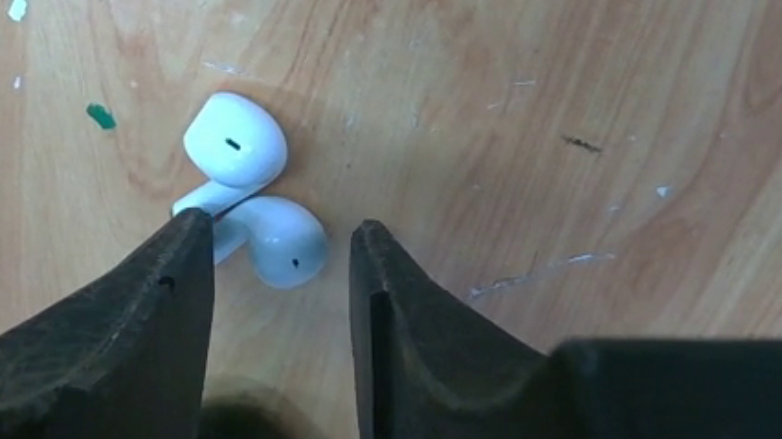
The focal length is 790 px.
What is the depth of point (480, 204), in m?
0.15
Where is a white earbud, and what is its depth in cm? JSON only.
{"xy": [267, 225], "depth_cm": 15.0}
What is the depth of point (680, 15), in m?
0.13
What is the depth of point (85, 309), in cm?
9.8
